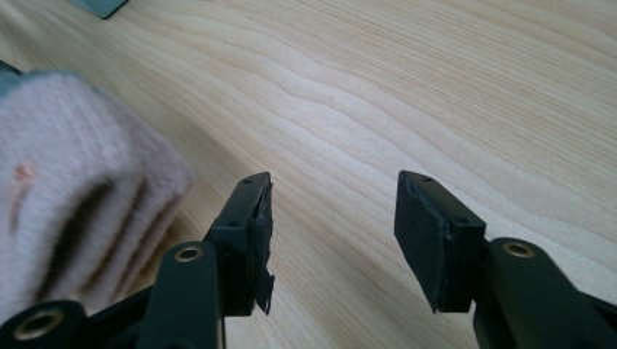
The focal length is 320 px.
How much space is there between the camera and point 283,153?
16.9cm

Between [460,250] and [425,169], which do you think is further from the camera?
[425,169]

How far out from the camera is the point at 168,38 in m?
0.23

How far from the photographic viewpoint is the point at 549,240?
0.426 ft

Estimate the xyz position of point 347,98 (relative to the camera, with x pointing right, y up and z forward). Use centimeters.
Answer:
(2.2, 4.3, 17.7)

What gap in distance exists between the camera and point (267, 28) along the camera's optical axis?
0.21 meters

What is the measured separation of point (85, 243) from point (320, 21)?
7.11 inches

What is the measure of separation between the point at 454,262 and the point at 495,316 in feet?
0.04

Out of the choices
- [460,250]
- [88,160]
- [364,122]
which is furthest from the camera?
[364,122]

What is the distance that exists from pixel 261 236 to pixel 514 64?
0.555 feet

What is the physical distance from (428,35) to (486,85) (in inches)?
1.85

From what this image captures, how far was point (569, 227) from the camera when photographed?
13.1 centimetres

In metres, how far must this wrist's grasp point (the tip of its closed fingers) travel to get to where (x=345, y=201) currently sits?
0.04

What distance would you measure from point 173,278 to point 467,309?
0.07 m

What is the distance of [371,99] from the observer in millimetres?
174

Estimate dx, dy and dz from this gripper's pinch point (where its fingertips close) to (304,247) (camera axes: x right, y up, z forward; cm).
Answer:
(-1.0, -2.7, 3.3)

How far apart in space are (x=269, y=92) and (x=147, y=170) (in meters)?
0.09

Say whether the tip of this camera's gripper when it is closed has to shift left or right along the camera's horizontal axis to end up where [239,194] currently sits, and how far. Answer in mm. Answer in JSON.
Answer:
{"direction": "left", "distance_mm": 27}

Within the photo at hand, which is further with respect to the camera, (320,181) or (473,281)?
(320,181)

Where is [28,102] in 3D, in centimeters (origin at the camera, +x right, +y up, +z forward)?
(-9.8, 2.5, 11.1)

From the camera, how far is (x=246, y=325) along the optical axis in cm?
13.6

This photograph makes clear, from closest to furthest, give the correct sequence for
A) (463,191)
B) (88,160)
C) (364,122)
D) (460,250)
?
(460,250)
(88,160)
(463,191)
(364,122)

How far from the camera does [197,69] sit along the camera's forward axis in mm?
207

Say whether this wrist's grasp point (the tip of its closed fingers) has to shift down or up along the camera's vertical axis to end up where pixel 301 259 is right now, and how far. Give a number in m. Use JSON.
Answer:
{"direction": "down", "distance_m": 0.032}

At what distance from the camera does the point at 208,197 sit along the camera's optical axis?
0.17 meters

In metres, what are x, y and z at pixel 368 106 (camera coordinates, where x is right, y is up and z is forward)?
(0.033, 0.037, 0.173)

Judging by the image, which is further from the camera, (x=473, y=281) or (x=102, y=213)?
(x=102, y=213)
